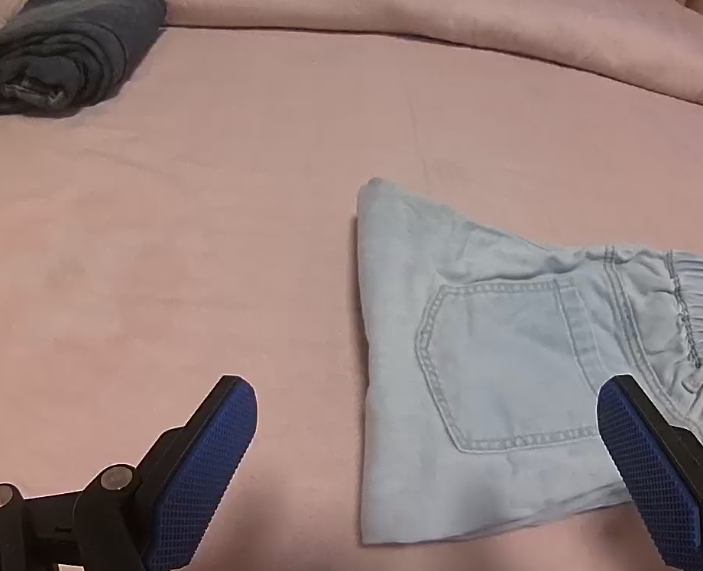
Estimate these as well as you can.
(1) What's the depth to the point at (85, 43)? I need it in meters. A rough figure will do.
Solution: 0.38 meters
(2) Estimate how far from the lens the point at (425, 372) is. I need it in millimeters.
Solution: 250 millimeters
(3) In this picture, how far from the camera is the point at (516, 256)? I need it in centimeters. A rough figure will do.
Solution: 30 centimeters
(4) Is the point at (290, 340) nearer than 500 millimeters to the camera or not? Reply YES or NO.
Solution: YES
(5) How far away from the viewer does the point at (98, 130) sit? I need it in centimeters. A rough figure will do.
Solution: 37 centimeters
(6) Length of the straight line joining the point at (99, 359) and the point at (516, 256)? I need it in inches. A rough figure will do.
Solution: 11 inches
